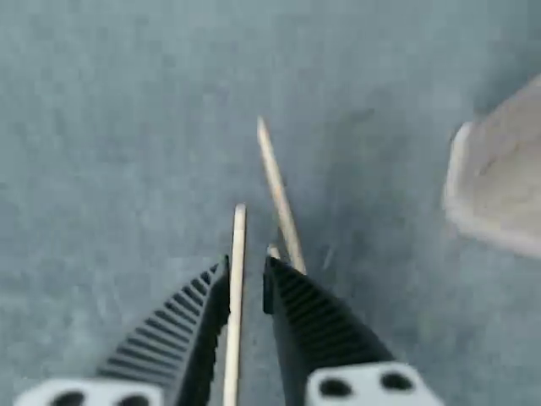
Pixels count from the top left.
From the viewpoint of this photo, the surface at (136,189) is 196 millimetres away.
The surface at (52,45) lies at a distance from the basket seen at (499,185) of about 247 millimetres.
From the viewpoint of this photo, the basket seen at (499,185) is 194 millimetres away.
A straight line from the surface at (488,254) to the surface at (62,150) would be 228 millimetres long.
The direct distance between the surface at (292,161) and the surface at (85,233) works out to 112 millimetres.
